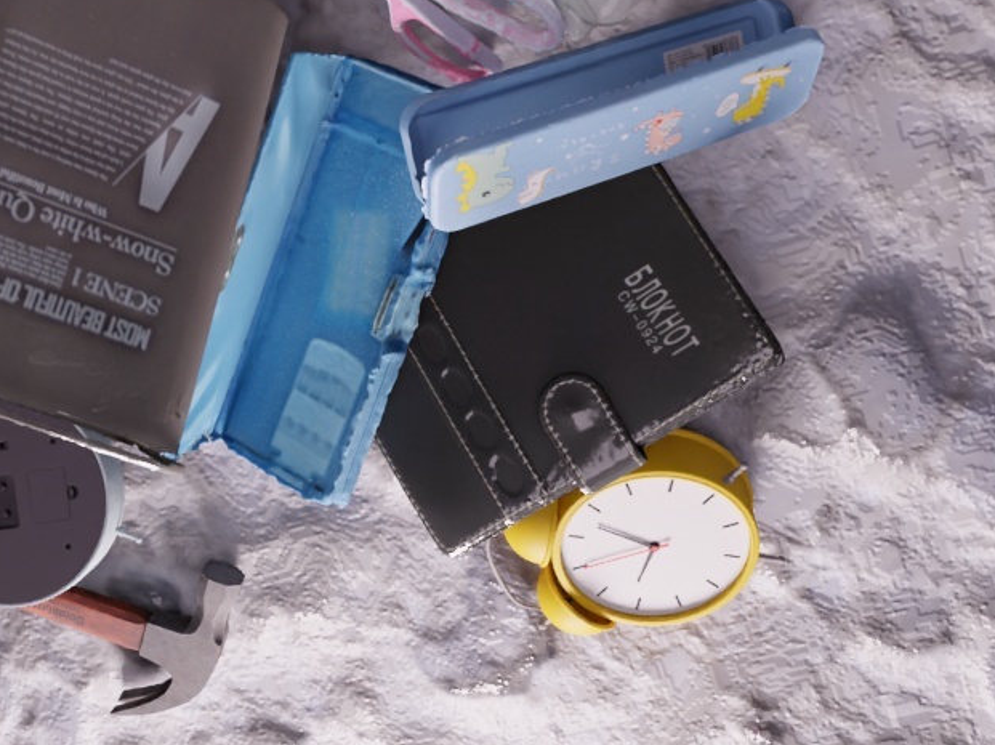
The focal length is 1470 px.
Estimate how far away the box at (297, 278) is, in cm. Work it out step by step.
Edge pixels: (391, 70), (268, 475)
Real size ≈ 21.7 cm
Size in the image = sqrt((391 - 268)^2 + (475 - 70)^2) = 423 px
Depth = focal length * real size / size in the image = 1470 * 21.7 / 423 = 75.4 cm
